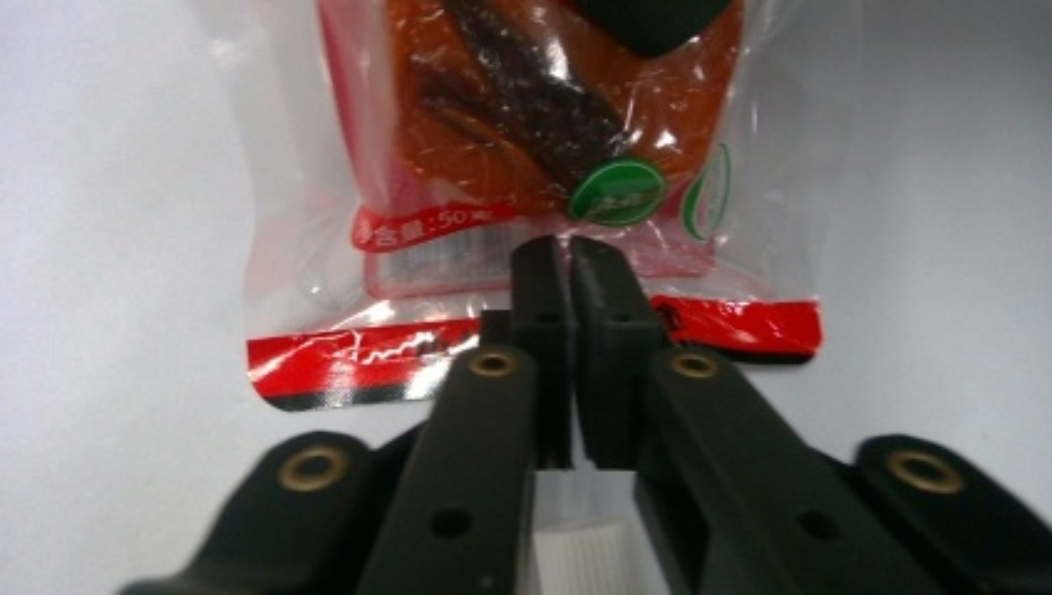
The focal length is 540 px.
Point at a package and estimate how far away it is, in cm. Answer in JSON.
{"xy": [462, 130], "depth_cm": 9.4}
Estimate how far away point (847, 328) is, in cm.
11.9
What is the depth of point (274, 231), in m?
0.12
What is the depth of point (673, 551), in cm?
6.8
